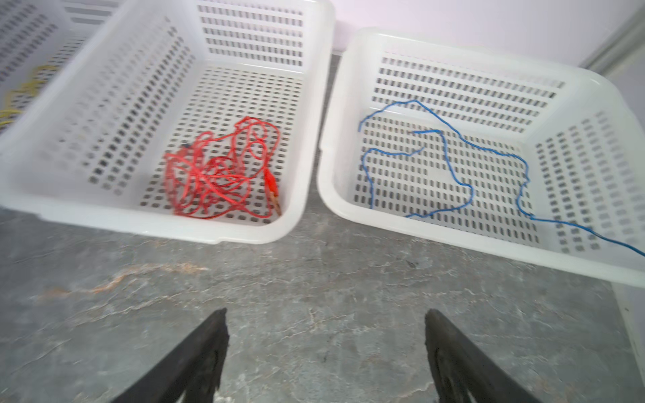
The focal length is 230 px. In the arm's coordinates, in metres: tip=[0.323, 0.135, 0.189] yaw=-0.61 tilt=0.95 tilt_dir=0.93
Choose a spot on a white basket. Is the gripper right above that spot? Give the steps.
White basket: pixel (547, 112)
Where the gripper would land: (315, 321)
Gap right in the image ~ 0.336 m
Gap up in the image ~ 0.251 m
Image right, in the arm's axes = (cos(yaw), sin(yaw)) = (cos(-0.61), sin(-0.61)) = (0.820, -0.573)
Image up, in the arm's axes = (-sin(yaw), cos(yaw)) = (0.573, 0.820)
Move = gap right * image right + gap up * image up = 0.336 * (0.820, -0.573) + 0.251 * (0.573, 0.820) = (0.419, 0.013) m
New position = tip + move = (0.323, 0.135) + (0.419, 0.013) = (0.742, 0.148) m
Length of the move = sqrt(0.419**2 + 0.013**2) = 0.419 m
Lined up (within 0.02 m)? 0.419 >= 0.02, so no
